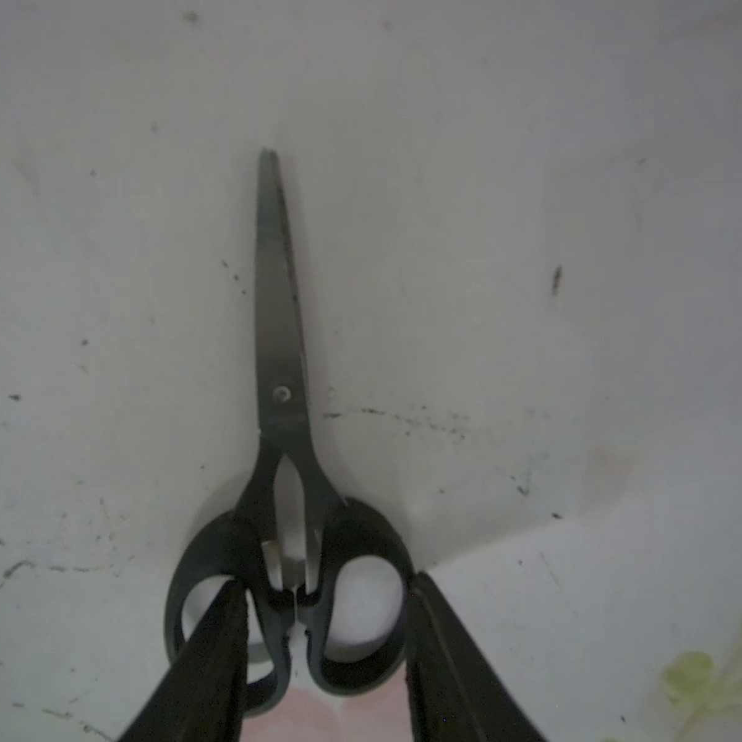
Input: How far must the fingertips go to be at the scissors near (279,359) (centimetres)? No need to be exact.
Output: 5 cm
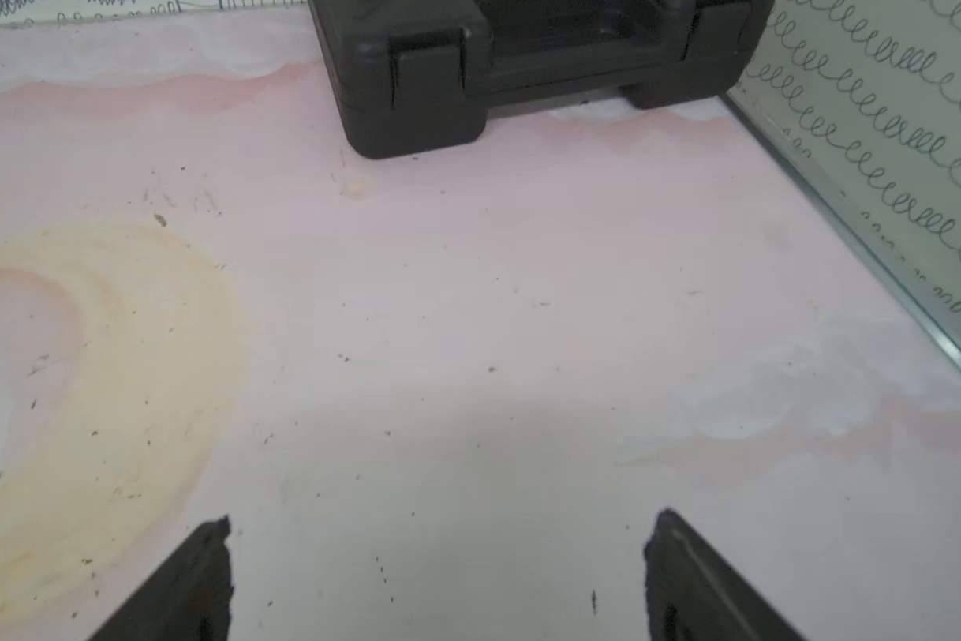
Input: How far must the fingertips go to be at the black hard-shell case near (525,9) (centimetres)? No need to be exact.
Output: 26 cm
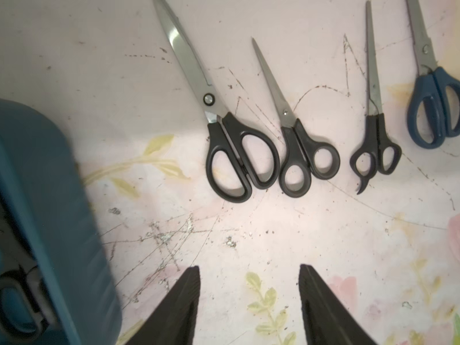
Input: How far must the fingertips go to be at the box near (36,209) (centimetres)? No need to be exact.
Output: 13 cm
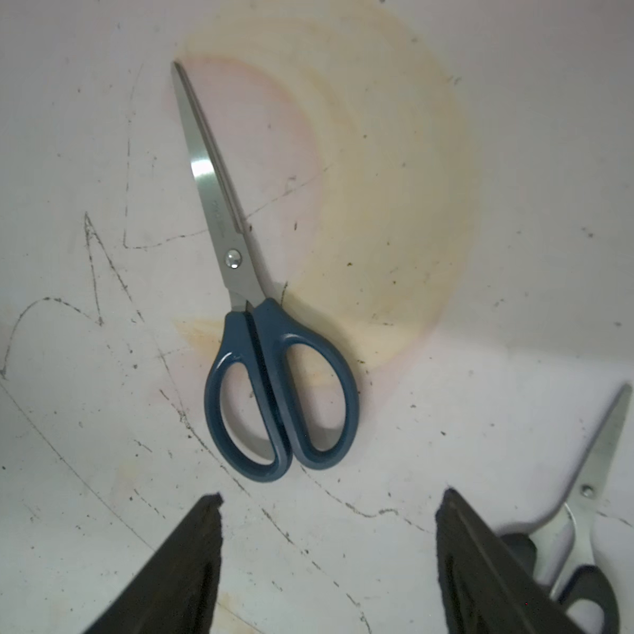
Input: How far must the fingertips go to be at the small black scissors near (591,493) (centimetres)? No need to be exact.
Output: 11 cm
